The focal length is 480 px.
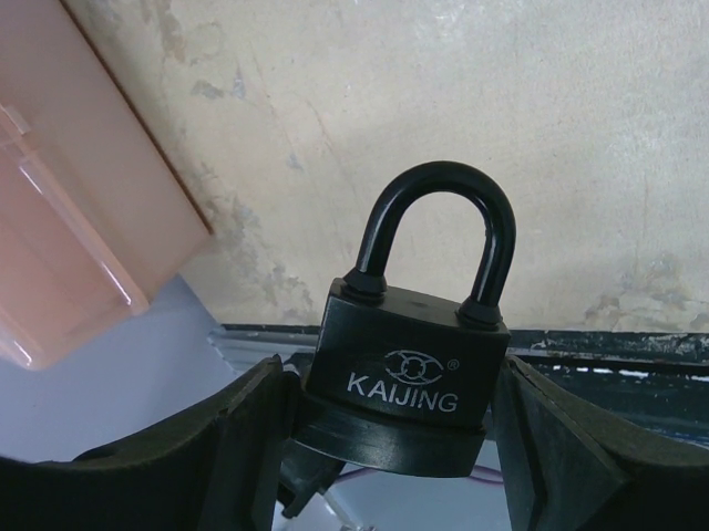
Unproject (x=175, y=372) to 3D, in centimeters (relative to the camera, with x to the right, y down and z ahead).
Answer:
(-25.7, 15.5, 71.8)

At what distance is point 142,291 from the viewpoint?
47.4 centimetres

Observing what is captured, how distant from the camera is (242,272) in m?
0.572

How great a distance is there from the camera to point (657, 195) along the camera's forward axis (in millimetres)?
245

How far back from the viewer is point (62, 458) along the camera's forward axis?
61.6 centimetres

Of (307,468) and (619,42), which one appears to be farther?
(307,468)

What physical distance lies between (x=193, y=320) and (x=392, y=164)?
1.646ft

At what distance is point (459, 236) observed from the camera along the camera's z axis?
13.60 inches

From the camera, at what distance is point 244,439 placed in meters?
0.102

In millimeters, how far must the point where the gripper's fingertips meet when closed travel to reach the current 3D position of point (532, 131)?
181

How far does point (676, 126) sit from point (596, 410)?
0.194 m

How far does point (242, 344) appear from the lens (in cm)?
69.6

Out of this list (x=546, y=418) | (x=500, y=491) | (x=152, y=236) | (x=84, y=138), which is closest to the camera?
(x=546, y=418)

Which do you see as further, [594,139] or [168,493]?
[594,139]

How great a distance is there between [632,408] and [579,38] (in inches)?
10.43

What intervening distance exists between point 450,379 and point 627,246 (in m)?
0.202

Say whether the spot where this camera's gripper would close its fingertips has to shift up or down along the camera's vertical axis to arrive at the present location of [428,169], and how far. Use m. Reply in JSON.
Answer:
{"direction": "up", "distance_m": 0.054}

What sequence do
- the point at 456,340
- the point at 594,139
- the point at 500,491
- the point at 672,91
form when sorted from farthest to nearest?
1. the point at 500,491
2. the point at 594,139
3. the point at 672,91
4. the point at 456,340

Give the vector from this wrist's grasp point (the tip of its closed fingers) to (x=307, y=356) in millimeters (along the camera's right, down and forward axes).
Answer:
(-68, 83, 444)

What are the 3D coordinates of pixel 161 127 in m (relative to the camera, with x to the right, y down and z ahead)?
(-0.186, -0.133, 0.484)

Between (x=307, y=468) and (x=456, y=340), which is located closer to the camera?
(x=456, y=340)

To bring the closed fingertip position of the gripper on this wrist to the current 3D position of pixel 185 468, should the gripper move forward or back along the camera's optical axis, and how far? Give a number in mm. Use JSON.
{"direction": "back", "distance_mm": 73}

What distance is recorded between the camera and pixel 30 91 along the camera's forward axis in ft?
1.357

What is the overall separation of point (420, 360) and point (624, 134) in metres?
0.188

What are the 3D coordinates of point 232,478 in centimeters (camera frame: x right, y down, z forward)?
(-2.3, 4.1, 9.4)

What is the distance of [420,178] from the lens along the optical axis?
128mm

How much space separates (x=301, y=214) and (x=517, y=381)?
0.344 metres
